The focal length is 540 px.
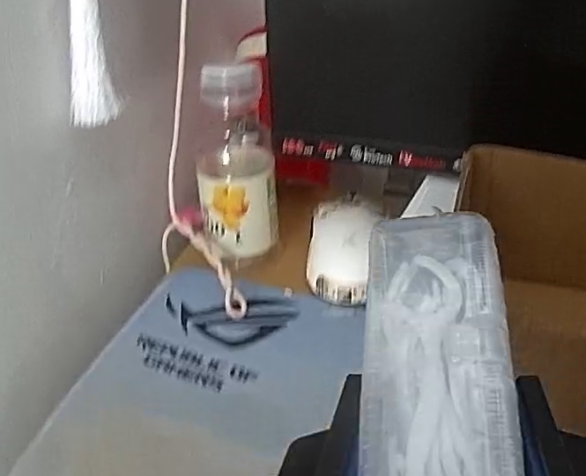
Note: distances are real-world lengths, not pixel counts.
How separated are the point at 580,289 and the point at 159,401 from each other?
290mm

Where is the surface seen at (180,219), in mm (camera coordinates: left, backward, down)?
(84, -397, -14)

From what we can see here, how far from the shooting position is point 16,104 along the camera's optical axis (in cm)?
28.4

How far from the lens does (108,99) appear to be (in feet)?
1.046

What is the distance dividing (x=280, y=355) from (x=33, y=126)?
0.682 ft

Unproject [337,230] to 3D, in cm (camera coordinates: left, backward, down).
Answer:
(-3.2, -38.3, -0.5)

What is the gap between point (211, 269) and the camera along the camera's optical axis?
40.9 cm

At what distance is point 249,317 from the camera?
1.188 feet

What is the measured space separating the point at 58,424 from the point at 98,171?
0.168m

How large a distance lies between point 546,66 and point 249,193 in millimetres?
206

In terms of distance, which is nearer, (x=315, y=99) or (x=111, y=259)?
(x=315, y=99)

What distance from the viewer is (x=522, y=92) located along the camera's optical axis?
28.5 centimetres

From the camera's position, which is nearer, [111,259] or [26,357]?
[26,357]

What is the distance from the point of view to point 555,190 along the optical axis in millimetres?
305

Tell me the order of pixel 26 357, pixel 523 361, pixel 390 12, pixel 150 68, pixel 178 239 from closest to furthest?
pixel 523 361 → pixel 390 12 → pixel 26 357 → pixel 150 68 → pixel 178 239

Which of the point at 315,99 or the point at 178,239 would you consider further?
the point at 178,239

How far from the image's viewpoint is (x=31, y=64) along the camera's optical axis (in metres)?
0.285

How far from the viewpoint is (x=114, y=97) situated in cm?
32.3

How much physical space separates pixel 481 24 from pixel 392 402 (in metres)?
0.242

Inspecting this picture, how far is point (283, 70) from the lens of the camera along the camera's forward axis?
12.87 inches

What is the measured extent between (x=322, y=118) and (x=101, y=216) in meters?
0.172

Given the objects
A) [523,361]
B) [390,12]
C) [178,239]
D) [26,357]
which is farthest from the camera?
[178,239]

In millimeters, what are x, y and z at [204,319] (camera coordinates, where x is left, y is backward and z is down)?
(61, -363, 54)
